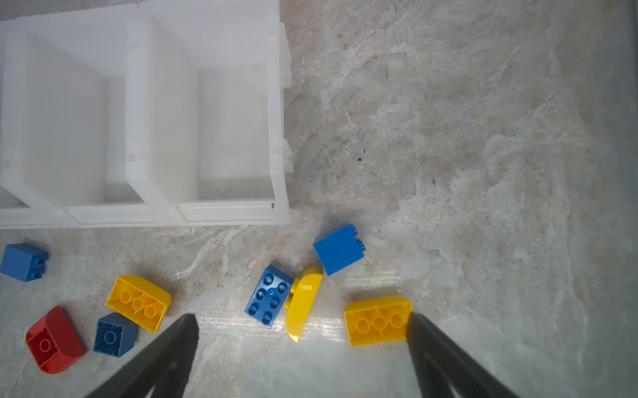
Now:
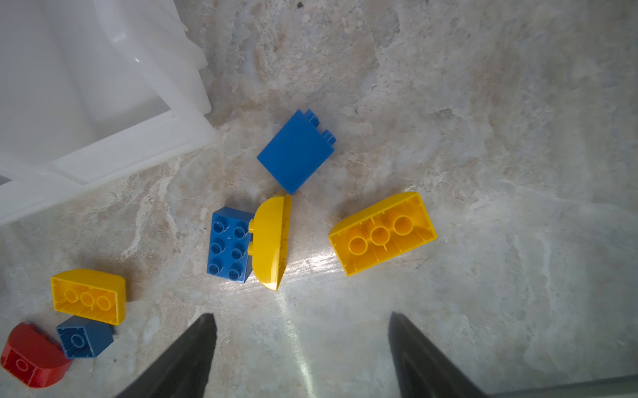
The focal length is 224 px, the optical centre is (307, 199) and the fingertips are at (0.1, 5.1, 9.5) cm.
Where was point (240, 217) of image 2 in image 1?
[282, 277]
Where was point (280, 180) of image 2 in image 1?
[325, 264]
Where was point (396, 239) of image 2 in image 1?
[390, 329]
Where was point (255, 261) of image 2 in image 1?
[288, 315]
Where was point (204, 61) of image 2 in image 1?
[291, 169]
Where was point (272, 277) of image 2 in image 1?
[299, 332]
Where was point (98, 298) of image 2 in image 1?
[147, 305]
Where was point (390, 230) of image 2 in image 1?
[387, 321]
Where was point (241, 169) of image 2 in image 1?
[291, 242]
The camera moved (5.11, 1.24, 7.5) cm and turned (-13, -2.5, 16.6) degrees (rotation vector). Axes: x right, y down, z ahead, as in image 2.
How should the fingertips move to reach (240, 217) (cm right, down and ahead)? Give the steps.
Same point in image 1: (282, 277)
Lens distortion: small
Corrected for the turn = (282, 277) rotated by (13, 2.5, -16.6) degrees = (308, 226)
Disparity in x = 308 − 240 = 68 px
Pixels from centre = 308 − 307 = 1 px
Depth = (focal length × move right − pixels from centre × move ahead) / disparity = (224 × 5.11 − 1 × 7.5) / 68 = (1144.64 − 7.5) / 68 = 1137.14 / 68 = 16.7 cm
Right of the camera = (x − centre x) × depth / focal length = (240 − 307) × 16.7 / 224 = -5.0 cm
Down from the camera = (y − centre y) × depth / focal length = (217 − 199) × 16.7 / 224 = 1.3 cm
From the fingertips = (right, down, depth) − fingertips = (-5.0, 1.3, 16.7) − (0.1, 5.1, 9.5) = (-5.1, -3.8, 7.2) cm
Between the fingers? no
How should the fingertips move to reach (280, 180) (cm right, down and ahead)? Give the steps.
Same point in image 1: (325, 264)
Lens distortion: small
Corrected for the turn = (325, 264) rotated by (13, 2.5, -16.6) degrees = (344, 203)
Disparity in x = 344 − 280 = 64 px
Pixels from centre = 344 − 307 = 37 px
Depth = (focal length × move right − pixels from centre × move ahead) / disparity = (224 × 5.11 − 37 × 7.5) / 64 = (1144.64 − 277.5) / 64 = 867.14 / 64 = 13.5 cm
Right of the camera = (x − centre x) × depth / focal length = (280 − 307) × 13.5 / 224 = -1.6 cm
Down from the camera = (y − centre y) × depth / focal length = (180 − 199) × 13.5 / 224 = -1.1 cm
From the fingertips = (right, down, depth) − fingertips = (-1.6, -1.1, 13.5) − (0.1, 5.1, 9.5) = (-1.7, -6.2, 4.0) cm
Between the fingers? no
